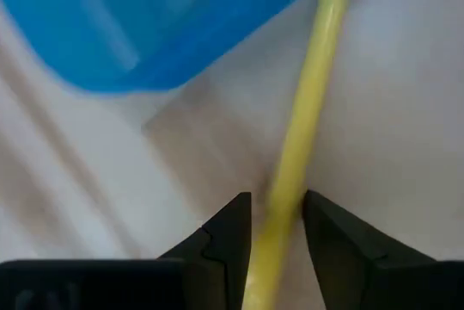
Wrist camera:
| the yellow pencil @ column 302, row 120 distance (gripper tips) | 3.4 centimetres. |
